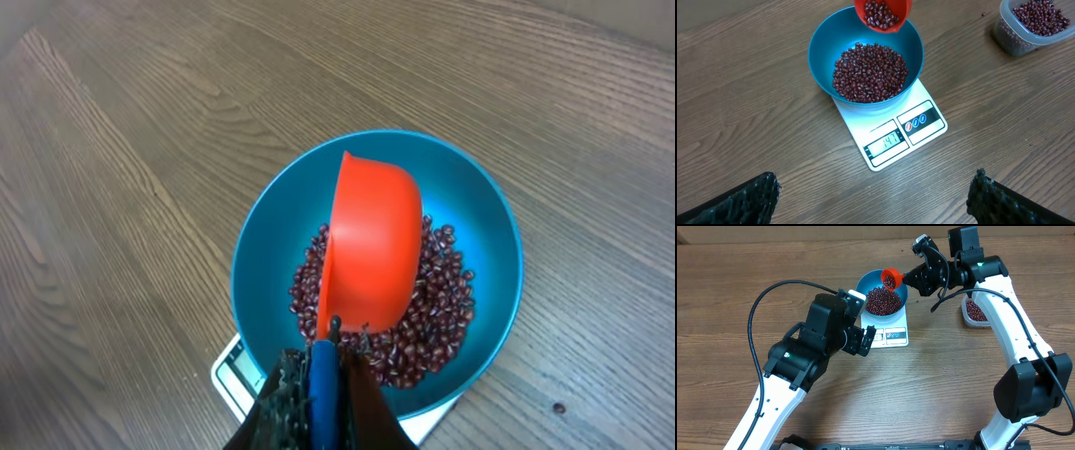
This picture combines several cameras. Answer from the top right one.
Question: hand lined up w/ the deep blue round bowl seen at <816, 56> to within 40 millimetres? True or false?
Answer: False

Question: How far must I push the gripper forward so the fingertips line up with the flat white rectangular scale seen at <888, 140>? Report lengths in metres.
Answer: Approx. 0.211 metres

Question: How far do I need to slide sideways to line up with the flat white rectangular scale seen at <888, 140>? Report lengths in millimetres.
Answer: Right by 19 millimetres

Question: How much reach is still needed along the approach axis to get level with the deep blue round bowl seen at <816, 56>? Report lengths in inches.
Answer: Approx. 9.5 inches

